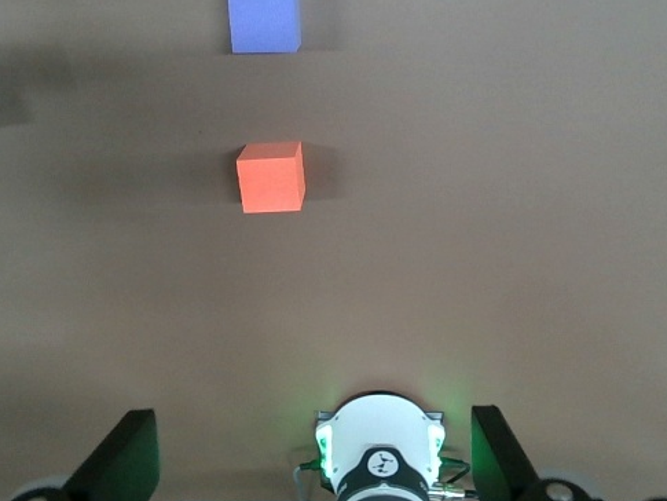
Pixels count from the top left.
What three-part shift, in the hand's frame, reaches the orange block at x=271, y=178? 67 mm left, 58 mm up and 403 mm forward
Would the hand remain short of the purple block at x=263, y=18 following a 650 mm forward move along its axis? Nope
side-to-side offset of the purple block at x=263, y=18 from fingertips 65 mm left
up/down in my cam frame to face the purple block at x=263, y=18 Up
